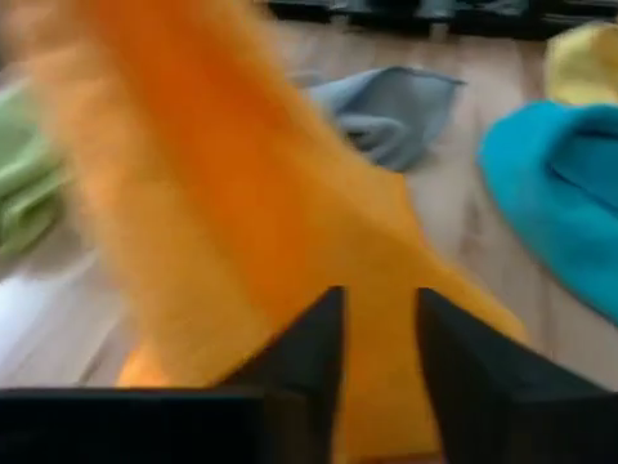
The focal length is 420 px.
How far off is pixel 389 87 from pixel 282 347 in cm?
28.6

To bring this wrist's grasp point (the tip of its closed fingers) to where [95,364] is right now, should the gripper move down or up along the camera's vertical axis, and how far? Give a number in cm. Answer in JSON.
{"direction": "down", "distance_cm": 4.9}

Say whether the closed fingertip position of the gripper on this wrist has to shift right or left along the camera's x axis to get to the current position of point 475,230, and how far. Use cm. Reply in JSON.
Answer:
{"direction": "right", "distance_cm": 8.8}

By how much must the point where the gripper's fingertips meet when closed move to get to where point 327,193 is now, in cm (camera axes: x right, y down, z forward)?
(-1.4, -3.2, 2.8)

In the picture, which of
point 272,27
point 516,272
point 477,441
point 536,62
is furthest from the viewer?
point 272,27

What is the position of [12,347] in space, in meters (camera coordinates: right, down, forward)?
(-0.159, 0.062, 0.238)

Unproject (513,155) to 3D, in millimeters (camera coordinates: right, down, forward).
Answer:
(134, -50, 262)

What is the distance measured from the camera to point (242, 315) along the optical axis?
4.84 inches

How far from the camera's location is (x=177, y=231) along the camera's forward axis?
12.6cm

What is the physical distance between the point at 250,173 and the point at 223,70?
0.031 metres

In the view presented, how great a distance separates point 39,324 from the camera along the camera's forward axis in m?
0.247

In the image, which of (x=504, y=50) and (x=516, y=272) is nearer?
(x=516, y=272)

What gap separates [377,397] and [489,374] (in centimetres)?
7.3

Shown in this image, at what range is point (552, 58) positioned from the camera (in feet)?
1.029

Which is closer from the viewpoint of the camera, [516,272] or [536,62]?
[516,272]

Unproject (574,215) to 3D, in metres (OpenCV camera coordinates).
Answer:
(0.152, -0.009, 0.224)

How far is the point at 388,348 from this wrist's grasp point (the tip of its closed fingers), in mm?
29

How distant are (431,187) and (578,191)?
93mm

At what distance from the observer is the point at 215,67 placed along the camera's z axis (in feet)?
0.419

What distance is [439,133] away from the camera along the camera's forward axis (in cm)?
31.3

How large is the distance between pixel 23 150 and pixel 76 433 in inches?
12.59

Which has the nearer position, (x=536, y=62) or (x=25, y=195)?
(x=25, y=195)

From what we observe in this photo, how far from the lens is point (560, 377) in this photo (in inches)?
2.30

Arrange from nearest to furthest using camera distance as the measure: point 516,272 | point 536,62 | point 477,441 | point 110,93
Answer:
1. point 477,441
2. point 110,93
3. point 516,272
4. point 536,62

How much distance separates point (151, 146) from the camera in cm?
12.7

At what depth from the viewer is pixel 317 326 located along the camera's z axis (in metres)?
0.080

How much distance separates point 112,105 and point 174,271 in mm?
52
